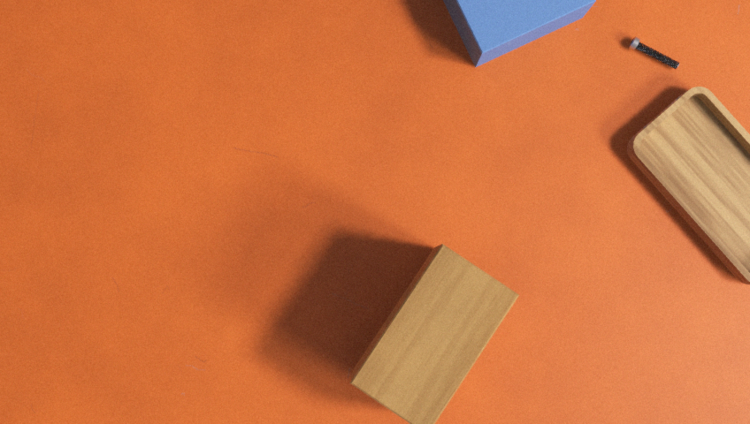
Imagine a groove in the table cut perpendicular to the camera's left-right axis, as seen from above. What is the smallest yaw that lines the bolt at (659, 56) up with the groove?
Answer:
59°
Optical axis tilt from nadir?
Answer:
4°
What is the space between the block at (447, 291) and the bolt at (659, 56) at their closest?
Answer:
12.9 centimetres
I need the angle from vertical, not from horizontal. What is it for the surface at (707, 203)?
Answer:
90°
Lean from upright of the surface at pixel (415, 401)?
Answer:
90°
